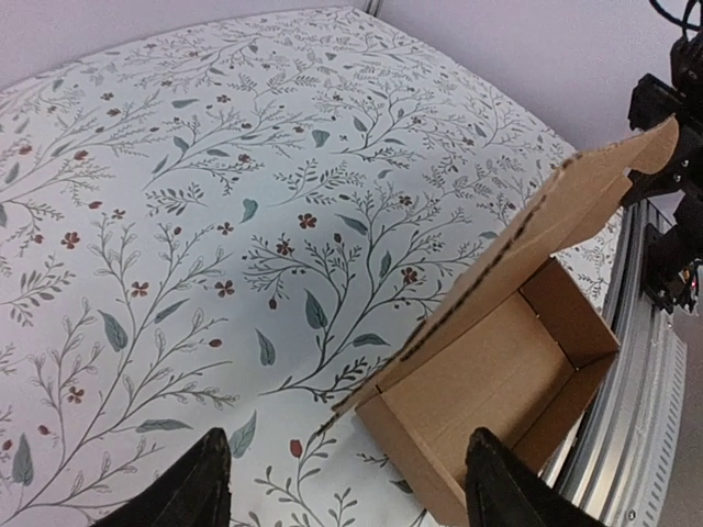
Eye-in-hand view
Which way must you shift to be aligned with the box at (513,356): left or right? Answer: Right
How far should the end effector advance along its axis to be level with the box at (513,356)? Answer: Approx. 0.157 m
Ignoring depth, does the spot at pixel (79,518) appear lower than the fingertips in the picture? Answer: Yes
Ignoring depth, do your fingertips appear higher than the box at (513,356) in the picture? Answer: No
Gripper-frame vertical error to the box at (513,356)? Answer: Down 0.102 m
